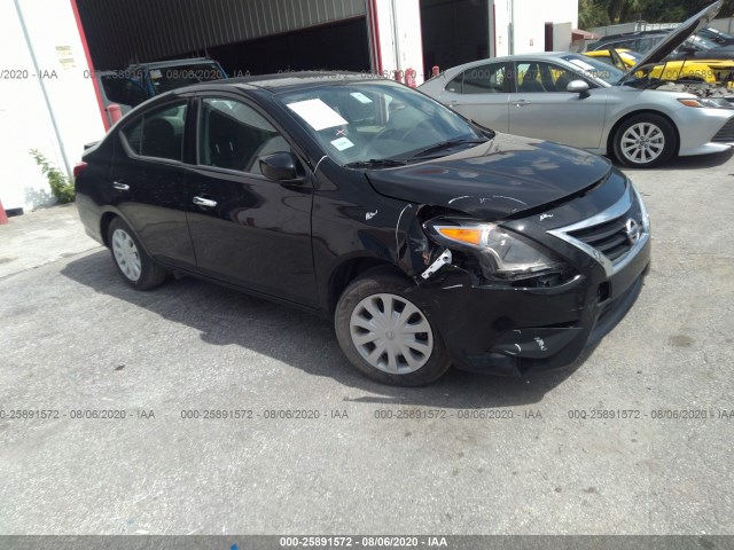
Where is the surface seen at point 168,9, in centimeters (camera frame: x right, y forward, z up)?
(-686, 2002, 916)

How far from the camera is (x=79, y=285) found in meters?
5.26

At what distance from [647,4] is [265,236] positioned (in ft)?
140

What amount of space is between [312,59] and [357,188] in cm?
1954

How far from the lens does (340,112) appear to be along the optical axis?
11.9 ft

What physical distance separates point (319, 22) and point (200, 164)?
41.5ft

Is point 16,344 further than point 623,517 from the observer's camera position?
Yes

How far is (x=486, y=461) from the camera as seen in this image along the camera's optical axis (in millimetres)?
2627

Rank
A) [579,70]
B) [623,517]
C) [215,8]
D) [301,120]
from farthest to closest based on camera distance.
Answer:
[215,8] → [579,70] → [301,120] → [623,517]

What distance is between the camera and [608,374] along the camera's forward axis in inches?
124

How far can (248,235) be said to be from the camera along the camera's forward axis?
366cm

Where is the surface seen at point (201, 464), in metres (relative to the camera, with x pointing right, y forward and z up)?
(-0.80, 2.79, -0.91)

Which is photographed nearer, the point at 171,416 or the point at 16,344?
the point at 171,416

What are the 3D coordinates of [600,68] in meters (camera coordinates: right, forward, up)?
(3.15, 7.83, 2.79)

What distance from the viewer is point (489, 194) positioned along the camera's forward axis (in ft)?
9.30

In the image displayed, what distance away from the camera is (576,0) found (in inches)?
876

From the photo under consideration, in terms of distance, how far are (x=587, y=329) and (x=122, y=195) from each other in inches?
141

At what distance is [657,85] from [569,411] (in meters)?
5.88

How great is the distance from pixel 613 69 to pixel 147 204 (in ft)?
21.5

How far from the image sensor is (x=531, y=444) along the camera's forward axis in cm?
271

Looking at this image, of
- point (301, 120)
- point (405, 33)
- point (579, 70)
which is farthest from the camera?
point (405, 33)

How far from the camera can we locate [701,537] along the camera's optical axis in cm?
213

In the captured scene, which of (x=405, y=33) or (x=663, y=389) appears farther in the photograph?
(x=405, y=33)
